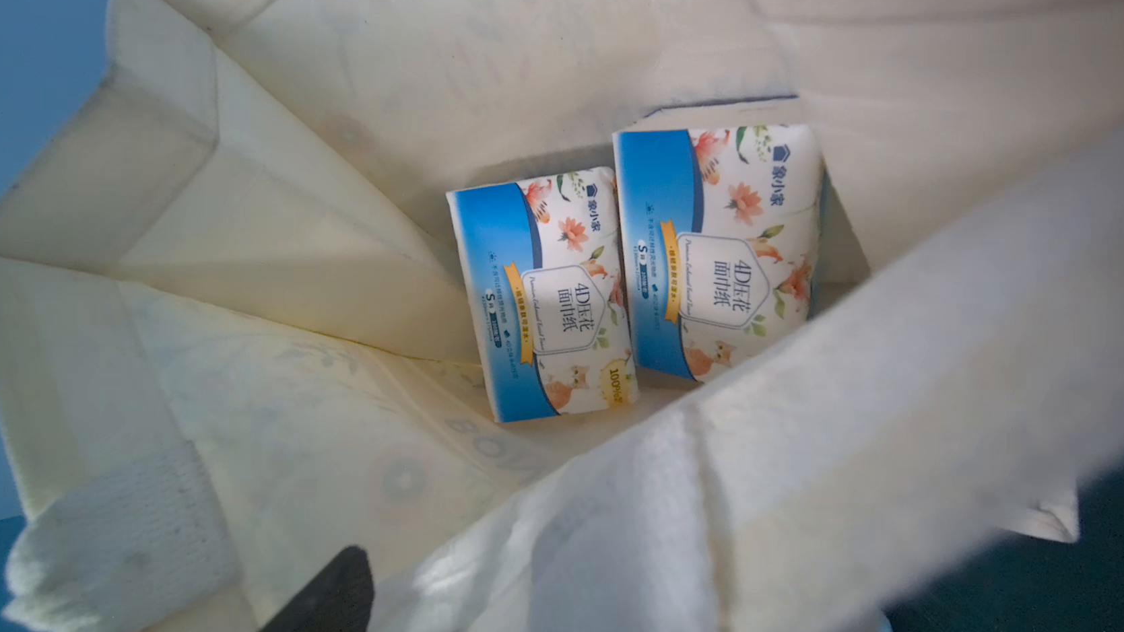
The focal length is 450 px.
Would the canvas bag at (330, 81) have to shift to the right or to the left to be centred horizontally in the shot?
right
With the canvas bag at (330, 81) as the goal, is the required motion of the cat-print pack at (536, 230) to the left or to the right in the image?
left
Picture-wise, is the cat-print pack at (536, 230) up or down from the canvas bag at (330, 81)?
down
